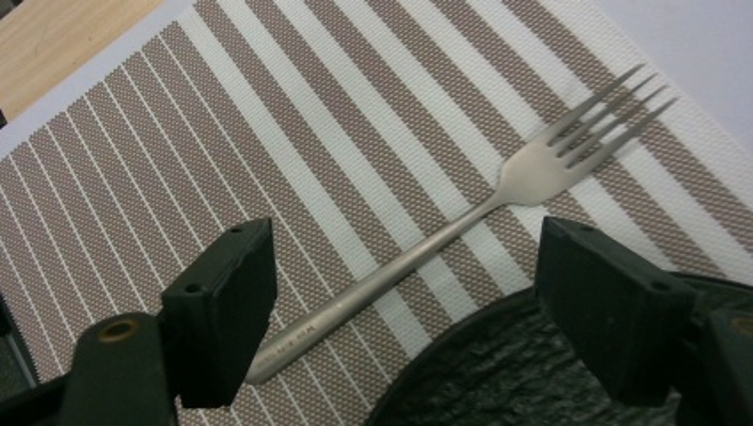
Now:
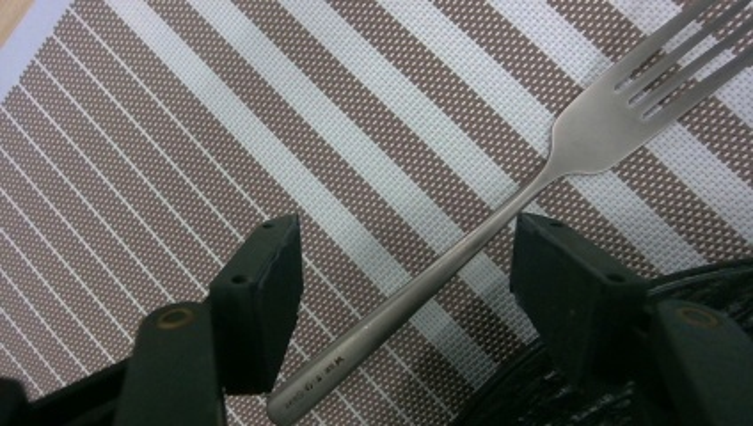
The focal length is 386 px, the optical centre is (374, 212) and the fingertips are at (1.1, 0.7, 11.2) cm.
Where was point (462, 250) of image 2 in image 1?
[421, 252]
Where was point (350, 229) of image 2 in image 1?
[338, 225]
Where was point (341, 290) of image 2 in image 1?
[322, 272]
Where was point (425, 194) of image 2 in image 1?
[400, 204]
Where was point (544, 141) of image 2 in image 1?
[495, 177]
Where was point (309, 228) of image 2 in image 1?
[306, 219]
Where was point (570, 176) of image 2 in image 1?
[512, 205]
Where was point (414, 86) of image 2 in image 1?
[404, 124]
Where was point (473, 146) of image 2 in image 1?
[442, 173]
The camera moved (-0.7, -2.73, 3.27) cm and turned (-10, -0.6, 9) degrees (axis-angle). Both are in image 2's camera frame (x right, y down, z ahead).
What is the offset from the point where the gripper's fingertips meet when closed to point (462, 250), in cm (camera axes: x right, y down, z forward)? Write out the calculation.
Same point in image 1: (421, 252)
Lens distortion: small
Without the rotation = (421, 252) rotated by (10, 0.6, -9) degrees = (425, 177)
Disparity in y = 177 - 250 = -73 px
Pixels from centre = 177 - 212 = -35 px
Depth = (focal length * move down - pixels from centre * move ahead) / disparity = (386 * (-2.73) - (-35) * 3.27) / (-73) = (-1053.78 - (-114.45)) / (-73) = -939.33 / (-73) = 12.9 cm
Right of the camera = (x - centre x) * depth / focal length = (462 - 374) * 12.9 / 386 = 2.9 cm
Down from the camera = (y - centre y) * depth / focal length = (250 - 212) * 12.9 / 386 = 1.3 cm
From the fingertips = (right, down, depth) - fingertips = (2.9, 1.3, 12.9) - (1.1, 0.7, 11.2) = (1.8, 0.6, 1.7) cm
Between the fingers? maybe
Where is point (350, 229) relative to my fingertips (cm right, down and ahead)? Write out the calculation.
Same point in image 1: (338, 225)
Lens distortion: small
Without the rotation = (338, 225) rotated by (10, 0.6, -9) degrees = (339, 163)
Disparity in y = 163 - 229 = -66 px
Pixels from centre = 163 - 212 = -49 px
Depth = (focal length * move down - pixels from centre * move ahead) / disparity = (386 * (-2.73) - (-49) * 3.27) / (-66) = (-1053.78 - (-160.23)) / (-66) = -893.55 / (-66) = 13.5 cm
Right of the camera = (x - centre x) * depth / focal length = (350 - 374) * 13.5 / 386 = -0.8 cm
Down from the camera = (y - centre y) * depth / focal length = (229 - 212) * 13.5 / 386 = 0.6 cm
From the fingertips = (right, down, depth) - fingertips = (-0.8, 0.6, 13.5) - (1.1, 0.7, 11.2) = (-1.9, -0.1, 2.3) cm
Between the fingers? no
